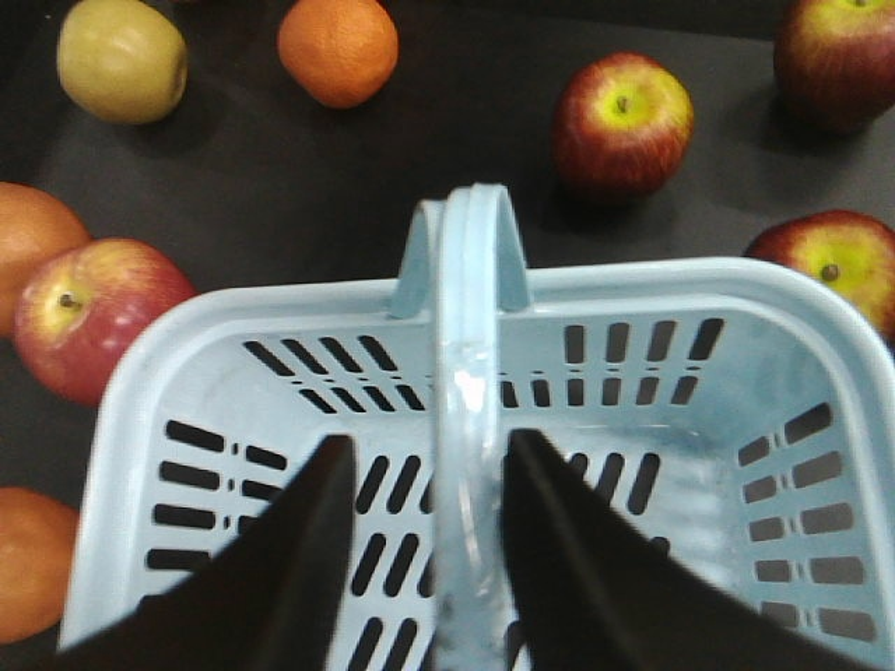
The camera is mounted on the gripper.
(1) The dark red apple seen at 834,45 is to the right of the end effector, true?
Solution: yes
(2) What's the distance between the gripper's fingertips and the basket handle seen at 480,266? Roughly is fine.
Solution: 43 mm
(3) Distance from the jaw tips to the dark red apple seen at 834,45 along the approach axis? Roughly is fine.
Solution: 259 mm
(4) you need to point at the dark red apple seen at 834,45 - up or down in your camera picture?
Solution: up
